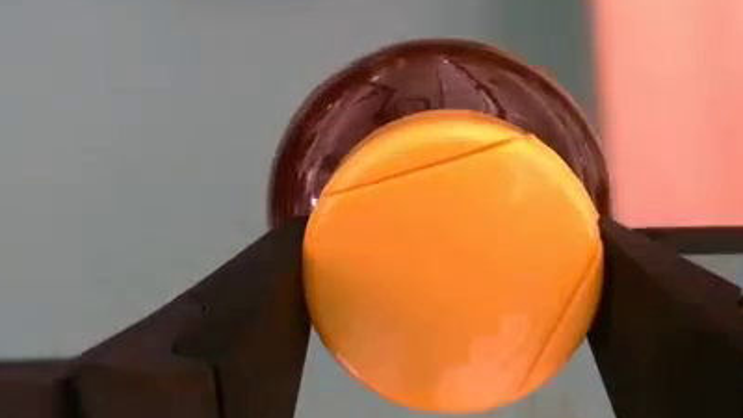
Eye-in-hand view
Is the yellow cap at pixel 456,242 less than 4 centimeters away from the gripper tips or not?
yep
